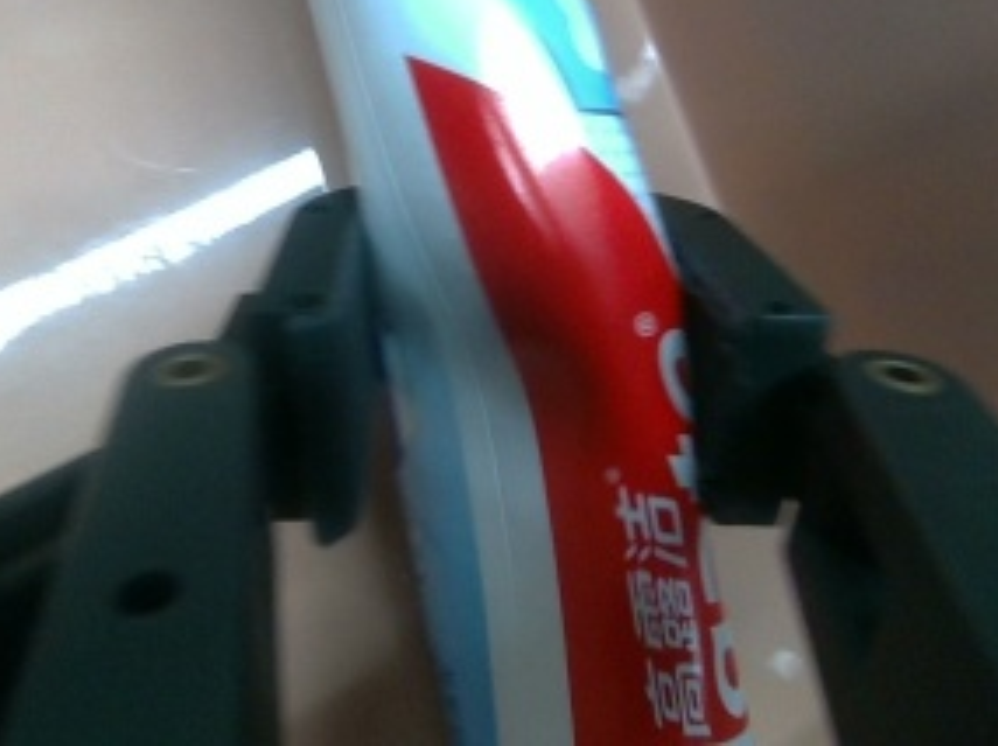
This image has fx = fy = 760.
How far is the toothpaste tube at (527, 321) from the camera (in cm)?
9.3
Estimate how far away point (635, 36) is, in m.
0.129
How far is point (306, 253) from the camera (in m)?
0.093
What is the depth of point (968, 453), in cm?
6.4
